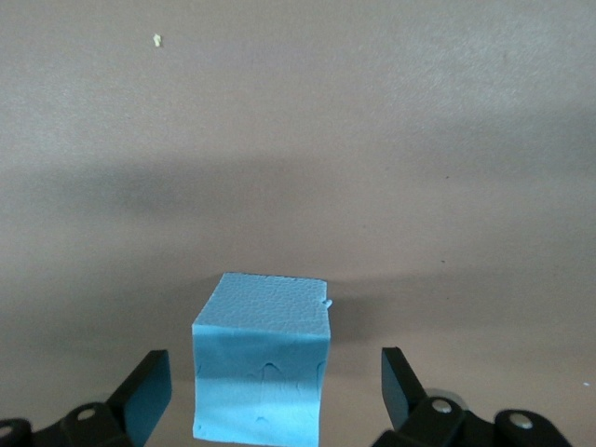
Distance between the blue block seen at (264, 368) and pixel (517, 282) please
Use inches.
In the real scene, the blue block seen at (264, 368) and pixel (517, 282) are separated by 5.8 inches, point to point.
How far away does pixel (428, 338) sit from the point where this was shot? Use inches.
The scene depth at pixel (428, 338) is 8.3 inches.
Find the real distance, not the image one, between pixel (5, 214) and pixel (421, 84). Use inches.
Taking depth into account, pixel (5, 214) and pixel (421, 84) are 9.3 inches apart.
